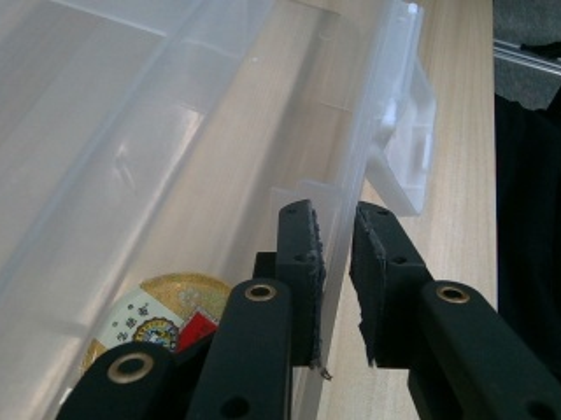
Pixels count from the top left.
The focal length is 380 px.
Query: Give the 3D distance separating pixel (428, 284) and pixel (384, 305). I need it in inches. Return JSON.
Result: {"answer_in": 0.4}
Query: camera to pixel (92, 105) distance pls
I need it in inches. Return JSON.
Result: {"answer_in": 9.1}
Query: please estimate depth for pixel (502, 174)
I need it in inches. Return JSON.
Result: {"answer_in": 12.4}
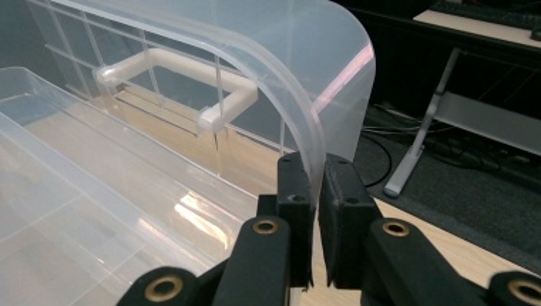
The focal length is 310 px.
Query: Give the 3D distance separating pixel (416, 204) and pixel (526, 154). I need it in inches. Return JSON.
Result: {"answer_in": 33.4}
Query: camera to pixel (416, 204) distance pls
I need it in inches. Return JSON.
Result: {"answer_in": 54.1}
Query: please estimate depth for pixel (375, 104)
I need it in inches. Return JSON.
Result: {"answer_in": 83.0}
